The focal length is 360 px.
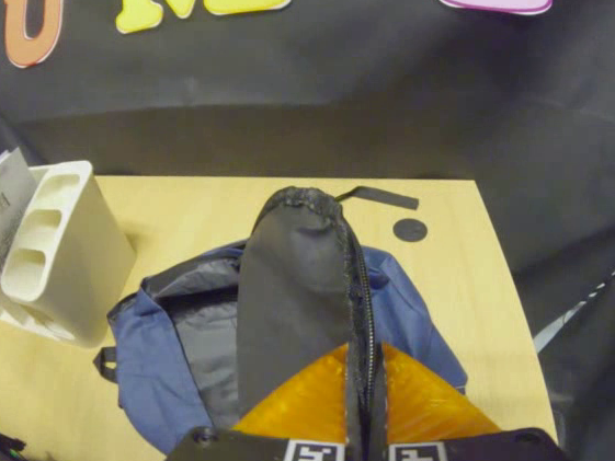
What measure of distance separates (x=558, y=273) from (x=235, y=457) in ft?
2.691

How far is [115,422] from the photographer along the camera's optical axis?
35.6 cm

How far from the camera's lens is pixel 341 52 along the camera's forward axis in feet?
1.585

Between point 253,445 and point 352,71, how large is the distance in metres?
0.551

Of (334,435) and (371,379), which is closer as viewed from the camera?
(334,435)

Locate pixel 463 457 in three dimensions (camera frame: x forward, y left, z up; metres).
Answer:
(0.060, -0.032, -0.059)

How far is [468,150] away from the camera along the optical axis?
567mm

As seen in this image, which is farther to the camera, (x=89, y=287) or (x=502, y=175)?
(x=502, y=175)

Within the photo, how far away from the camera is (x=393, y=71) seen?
0.487 m

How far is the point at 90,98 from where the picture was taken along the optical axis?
0.648m

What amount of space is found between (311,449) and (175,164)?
2.528 ft

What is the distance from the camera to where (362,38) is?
18.07 inches

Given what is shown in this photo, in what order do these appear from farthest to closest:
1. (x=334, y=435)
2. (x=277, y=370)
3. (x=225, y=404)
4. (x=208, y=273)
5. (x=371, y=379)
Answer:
1. (x=208, y=273)
2. (x=225, y=404)
3. (x=277, y=370)
4. (x=371, y=379)
5. (x=334, y=435)

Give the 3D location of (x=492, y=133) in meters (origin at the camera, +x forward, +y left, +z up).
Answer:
(0.521, -0.301, 0.185)

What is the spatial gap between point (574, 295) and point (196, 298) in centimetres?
81.2

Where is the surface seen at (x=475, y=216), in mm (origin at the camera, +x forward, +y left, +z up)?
(569, -284, 28)

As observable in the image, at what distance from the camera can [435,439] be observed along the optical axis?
0.073 metres

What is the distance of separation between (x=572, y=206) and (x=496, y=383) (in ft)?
1.394

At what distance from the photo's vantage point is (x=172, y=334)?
40.8 cm

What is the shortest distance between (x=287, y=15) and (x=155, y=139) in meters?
0.404

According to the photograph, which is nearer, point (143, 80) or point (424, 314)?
point (424, 314)

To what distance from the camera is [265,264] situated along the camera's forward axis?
0.657 ft

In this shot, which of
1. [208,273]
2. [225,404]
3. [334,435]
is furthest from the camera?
[208,273]
